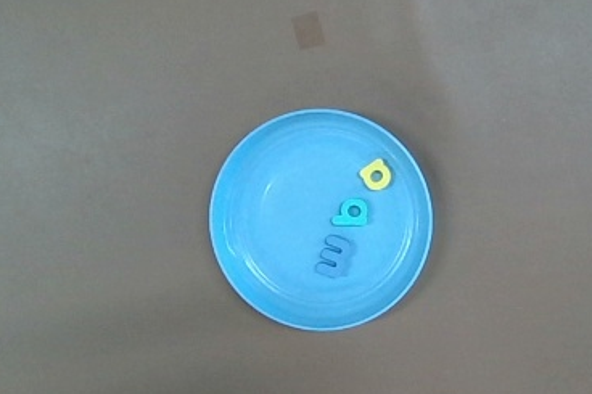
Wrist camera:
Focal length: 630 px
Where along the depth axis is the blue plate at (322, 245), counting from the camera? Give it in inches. 22.6 in
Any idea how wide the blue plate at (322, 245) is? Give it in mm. 197 mm
